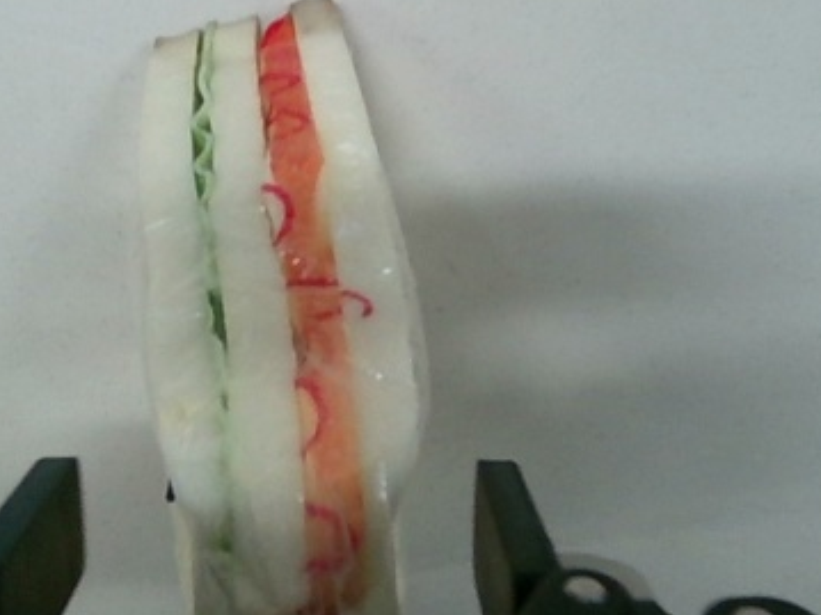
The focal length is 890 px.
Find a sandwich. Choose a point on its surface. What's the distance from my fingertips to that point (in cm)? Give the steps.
Where the fingertips would meet: pixel (283, 490), depth ~ 16.3 cm
Sandwich: pixel (277, 378), depth ~ 15.5 cm
Ahead = object depth - fingertip depth = 15.5 - 16.3 = -0.8 cm
Right of the fingertips ~ 0.0 cm
Down from the fingertips ~ -2.2 cm
Straight-line distance = sqrt(ahead**2 + right**2 + down**2) = sqrt((-0.8)**2 + 0.0**2 + (-2.2)**2) = 2.3 cm
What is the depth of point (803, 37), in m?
0.23
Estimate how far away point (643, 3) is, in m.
0.22
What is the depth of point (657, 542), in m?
0.25
